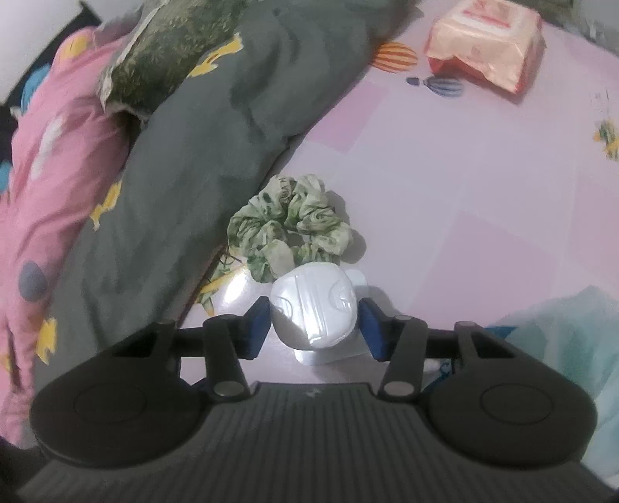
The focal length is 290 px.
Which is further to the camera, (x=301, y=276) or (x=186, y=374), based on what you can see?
(x=186, y=374)

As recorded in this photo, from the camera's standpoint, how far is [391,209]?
0.220m

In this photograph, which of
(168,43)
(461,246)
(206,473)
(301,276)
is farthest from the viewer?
(168,43)

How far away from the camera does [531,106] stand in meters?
0.213

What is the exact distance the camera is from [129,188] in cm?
23.4

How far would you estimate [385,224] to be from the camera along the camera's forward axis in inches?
8.56

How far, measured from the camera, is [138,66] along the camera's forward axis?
0.285 m

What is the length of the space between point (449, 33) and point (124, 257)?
0.390 metres

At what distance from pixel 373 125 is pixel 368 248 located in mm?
121

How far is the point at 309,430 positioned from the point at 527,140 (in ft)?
0.937

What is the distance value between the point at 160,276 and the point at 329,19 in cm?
32.2

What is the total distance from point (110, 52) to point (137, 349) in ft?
2.151

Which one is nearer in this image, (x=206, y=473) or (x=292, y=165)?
(x=206, y=473)

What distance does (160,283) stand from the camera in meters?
0.222

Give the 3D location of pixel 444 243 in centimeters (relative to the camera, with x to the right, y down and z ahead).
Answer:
(9.7, 0.5, 19.9)

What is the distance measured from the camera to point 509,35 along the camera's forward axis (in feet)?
0.623

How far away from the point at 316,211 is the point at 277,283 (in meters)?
0.077

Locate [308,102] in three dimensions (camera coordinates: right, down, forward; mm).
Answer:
(-5, -128, 254)

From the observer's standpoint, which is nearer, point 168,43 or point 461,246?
point 461,246

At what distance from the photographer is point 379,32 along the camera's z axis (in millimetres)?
273

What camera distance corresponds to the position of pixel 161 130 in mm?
245

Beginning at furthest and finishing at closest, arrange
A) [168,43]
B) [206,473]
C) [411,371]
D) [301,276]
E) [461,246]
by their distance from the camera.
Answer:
[168,43], [461,246], [301,276], [411,371], [206,473]

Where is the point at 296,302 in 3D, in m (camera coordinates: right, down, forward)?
(-0.008, 0.031, 0.132)
